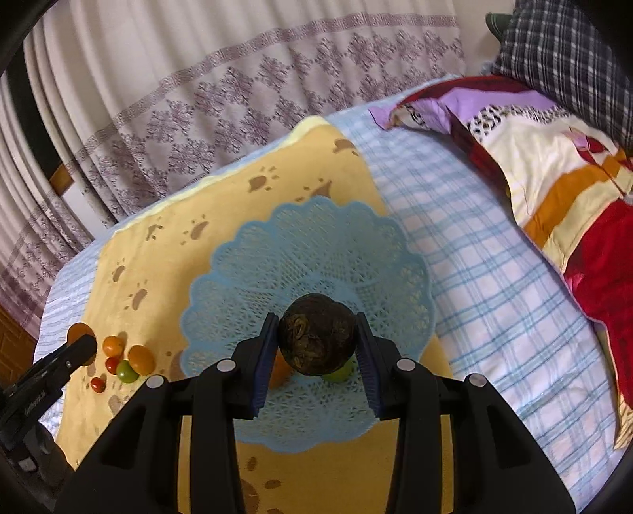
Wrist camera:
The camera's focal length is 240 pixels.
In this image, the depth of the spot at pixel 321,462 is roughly 0.135 m.
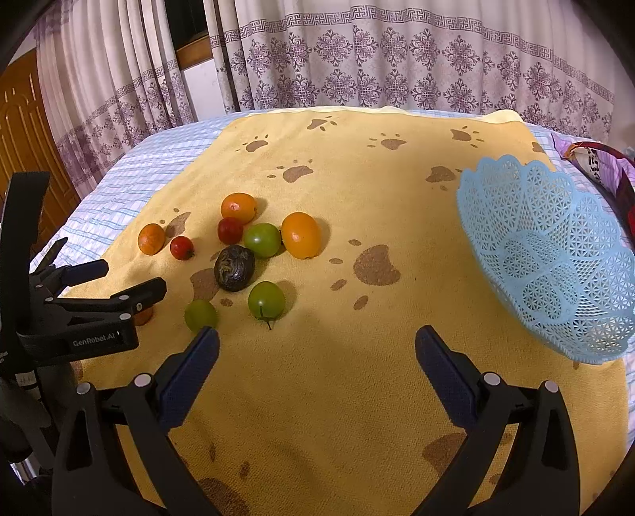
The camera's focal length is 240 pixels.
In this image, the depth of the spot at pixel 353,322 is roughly 0.167 m.
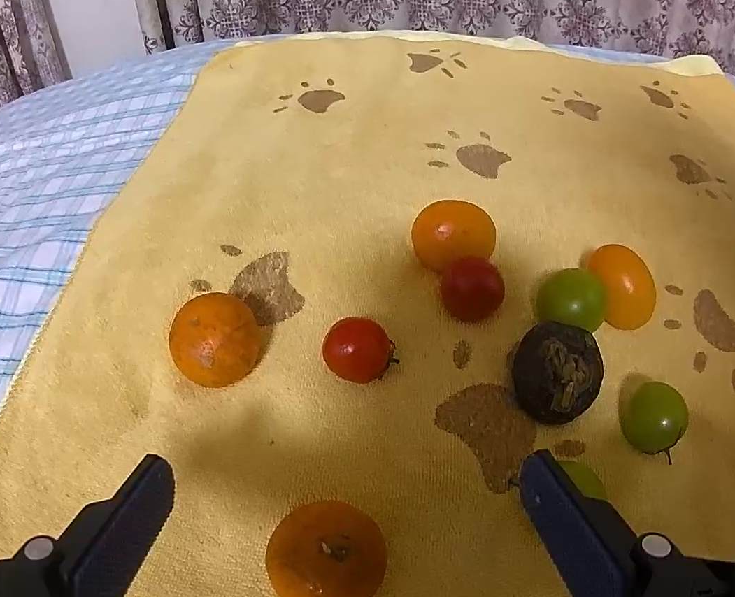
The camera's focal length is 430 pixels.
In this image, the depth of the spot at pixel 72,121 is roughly 0.379 m.
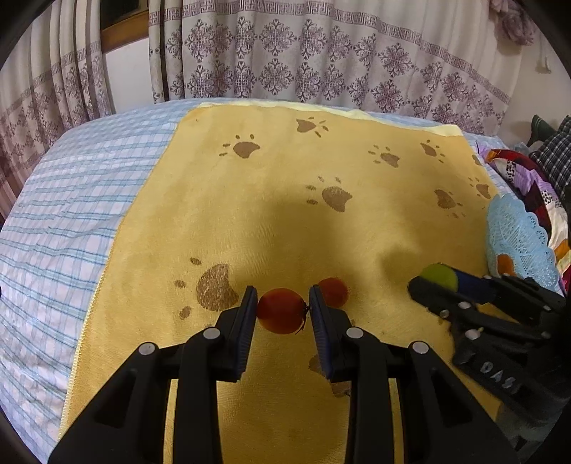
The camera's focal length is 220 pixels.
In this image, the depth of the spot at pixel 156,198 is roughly 0.236 m.
